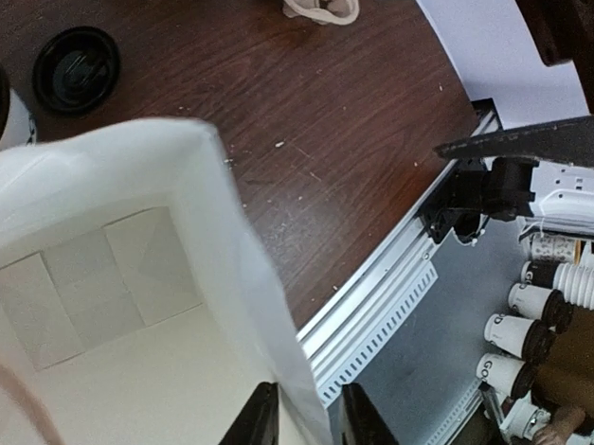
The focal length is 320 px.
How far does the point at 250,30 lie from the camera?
12.38 inches

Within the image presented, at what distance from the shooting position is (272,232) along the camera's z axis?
13.61 inches

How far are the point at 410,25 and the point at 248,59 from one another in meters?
0.290

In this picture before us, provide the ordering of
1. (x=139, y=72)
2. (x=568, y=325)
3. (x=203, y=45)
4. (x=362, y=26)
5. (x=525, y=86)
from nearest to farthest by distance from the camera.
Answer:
(x=139, y=72) < (x=203, y=45) < (x=362, y=26) < (x=525, y=86) < (x=568, y=325)

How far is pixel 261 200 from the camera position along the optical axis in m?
0.338

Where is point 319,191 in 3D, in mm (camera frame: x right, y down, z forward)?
(26, -36, 368)

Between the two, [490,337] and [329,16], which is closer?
[329,16]

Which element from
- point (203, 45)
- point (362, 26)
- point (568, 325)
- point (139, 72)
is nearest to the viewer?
point (139, 72)

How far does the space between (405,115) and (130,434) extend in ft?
1.784

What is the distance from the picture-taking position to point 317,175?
36.5 cm

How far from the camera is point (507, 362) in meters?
0.523

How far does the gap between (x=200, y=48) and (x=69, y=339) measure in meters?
0.329

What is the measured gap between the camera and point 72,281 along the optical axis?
0.254 meters

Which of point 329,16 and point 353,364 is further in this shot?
point 353,364

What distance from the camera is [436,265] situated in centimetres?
46.8

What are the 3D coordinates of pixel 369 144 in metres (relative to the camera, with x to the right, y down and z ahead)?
(0.094, -0.101, 0.396)

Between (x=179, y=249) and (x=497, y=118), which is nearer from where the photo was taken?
(x=179, y=249)

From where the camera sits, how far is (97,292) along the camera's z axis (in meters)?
0.266

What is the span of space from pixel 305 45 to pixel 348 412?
0.378m

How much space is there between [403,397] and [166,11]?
2.103ft

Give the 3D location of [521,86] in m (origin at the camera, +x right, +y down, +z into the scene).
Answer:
(0.407, -0.253, 0.447)

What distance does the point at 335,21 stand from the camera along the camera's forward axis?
0.309 m

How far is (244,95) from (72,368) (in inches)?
13.56
